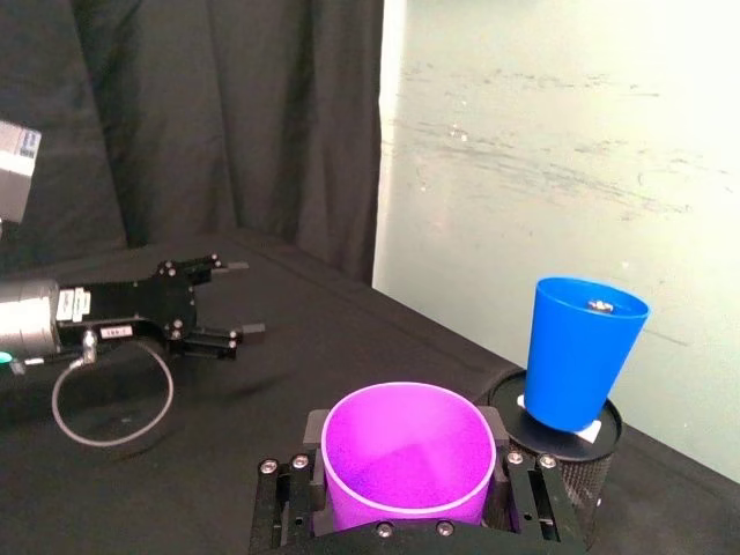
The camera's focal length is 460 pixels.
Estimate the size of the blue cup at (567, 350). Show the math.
Real size ≈ 9.5 cm
Opposite edges: (534, 417), (600, 284)
Size in the image = √((600 - 534)² + (417 - 284)²) = 148 px
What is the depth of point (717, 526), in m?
0.335
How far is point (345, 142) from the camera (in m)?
0.910
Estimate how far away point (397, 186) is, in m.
0.983
